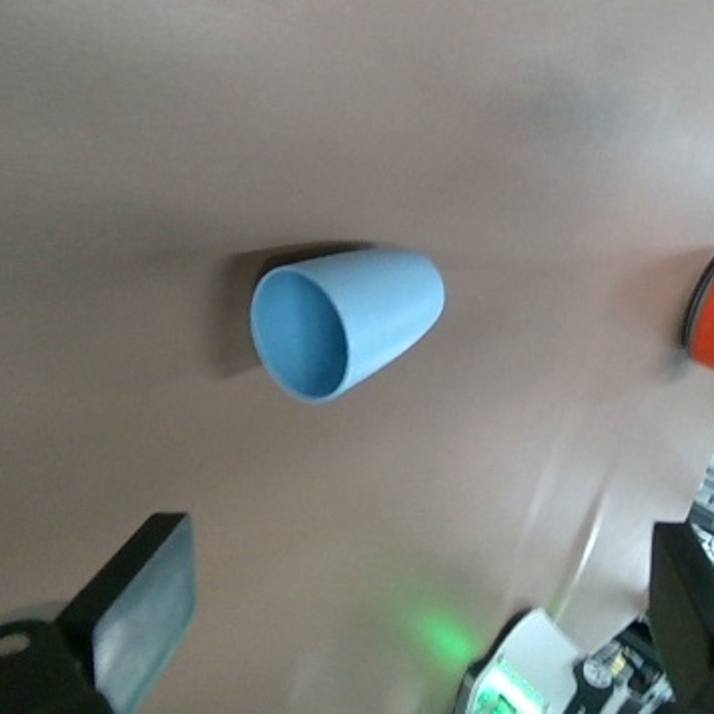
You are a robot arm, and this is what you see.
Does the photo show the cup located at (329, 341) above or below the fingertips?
In the photo, the cup located at (329, 341) is above the fingertips.
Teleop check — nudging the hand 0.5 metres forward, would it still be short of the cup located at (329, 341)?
nope
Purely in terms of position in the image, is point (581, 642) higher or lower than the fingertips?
In the image, point (581, 642) appears lower than the fingertips.
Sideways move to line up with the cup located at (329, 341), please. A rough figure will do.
7 centimetres left to line up with the cup located at (329, 341).
